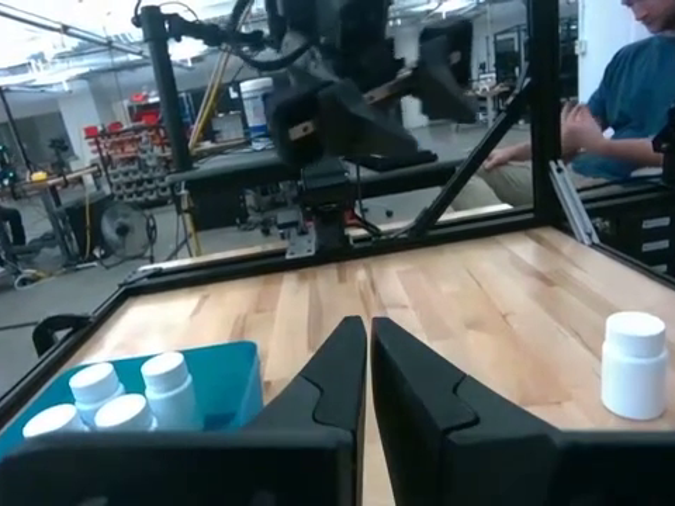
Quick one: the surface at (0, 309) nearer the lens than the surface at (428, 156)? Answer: no
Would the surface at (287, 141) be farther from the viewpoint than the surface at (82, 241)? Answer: no
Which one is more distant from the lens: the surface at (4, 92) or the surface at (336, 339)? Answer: The surface at (4, 92) lies farther out.
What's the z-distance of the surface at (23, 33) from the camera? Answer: About 387 centimeters from the camera.
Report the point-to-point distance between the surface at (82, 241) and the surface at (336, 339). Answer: Somewhere around 416 centimeters.
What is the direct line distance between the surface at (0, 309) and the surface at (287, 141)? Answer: My estimate is 382 centimeters.
